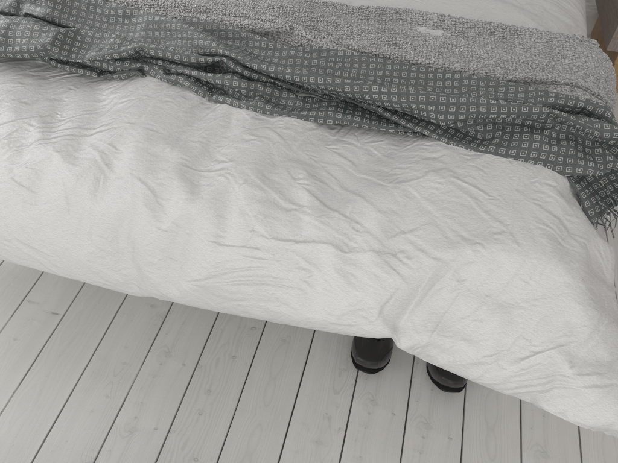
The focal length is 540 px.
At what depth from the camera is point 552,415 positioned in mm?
1388

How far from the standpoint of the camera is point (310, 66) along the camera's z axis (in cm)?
141

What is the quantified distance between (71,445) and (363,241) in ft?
2.90

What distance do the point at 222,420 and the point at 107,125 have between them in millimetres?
792

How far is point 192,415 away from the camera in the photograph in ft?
4.50

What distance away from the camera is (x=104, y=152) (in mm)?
1246

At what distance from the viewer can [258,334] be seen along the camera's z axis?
1.53 m

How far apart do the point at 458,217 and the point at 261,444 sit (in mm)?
733

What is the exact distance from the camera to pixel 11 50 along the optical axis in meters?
1.42

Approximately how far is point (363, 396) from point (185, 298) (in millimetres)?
548

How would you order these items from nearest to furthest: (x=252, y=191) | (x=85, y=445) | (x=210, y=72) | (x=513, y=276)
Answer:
(x=513, y=276) < (x=252, y=191) < (x=85, y=445) < (x=210, y=72)

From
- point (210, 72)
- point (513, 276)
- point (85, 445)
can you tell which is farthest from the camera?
point (210, 72)

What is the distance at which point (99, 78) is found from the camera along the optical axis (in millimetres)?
1442

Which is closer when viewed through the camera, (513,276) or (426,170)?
(513,276)

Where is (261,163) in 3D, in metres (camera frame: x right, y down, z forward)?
(-0.11, -0.16, 1.22)

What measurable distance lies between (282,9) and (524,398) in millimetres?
1231

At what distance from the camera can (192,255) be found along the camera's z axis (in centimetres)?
117

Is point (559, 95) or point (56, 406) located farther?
point (56, 406)

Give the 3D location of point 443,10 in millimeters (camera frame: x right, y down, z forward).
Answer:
(412, -678, 1640)

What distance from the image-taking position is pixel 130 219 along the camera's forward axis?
1.19m

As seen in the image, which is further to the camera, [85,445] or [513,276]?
[85,445]

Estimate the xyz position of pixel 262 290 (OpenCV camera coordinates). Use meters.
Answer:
(-0.10, 0.13, 1.14)

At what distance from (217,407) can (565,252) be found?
91 cm
